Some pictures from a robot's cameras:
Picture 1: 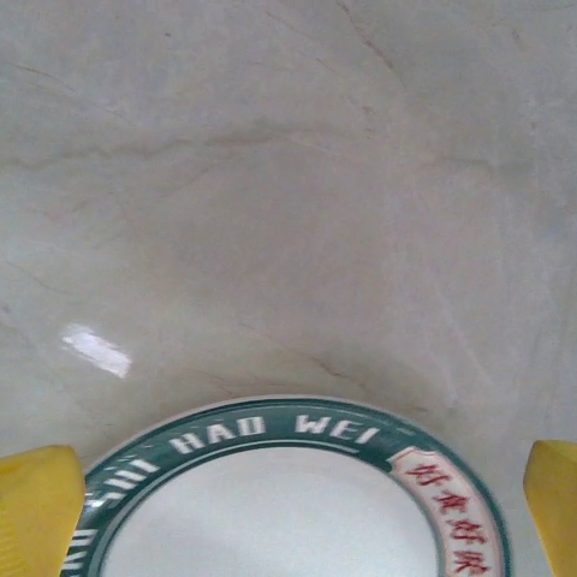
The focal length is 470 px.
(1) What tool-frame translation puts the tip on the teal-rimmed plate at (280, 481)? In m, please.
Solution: left 0.007; down 0.069; forward 0.058
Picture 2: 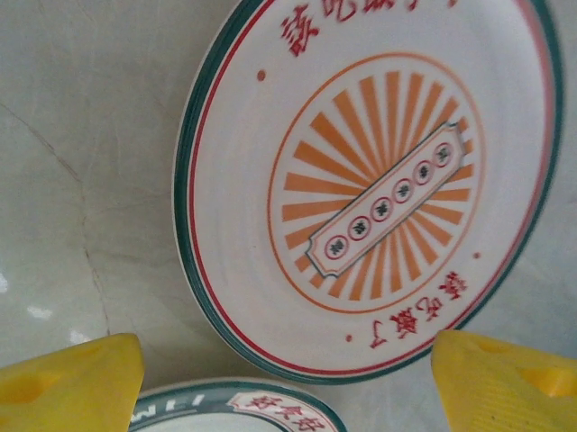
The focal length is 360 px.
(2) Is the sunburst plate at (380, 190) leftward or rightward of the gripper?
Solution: right
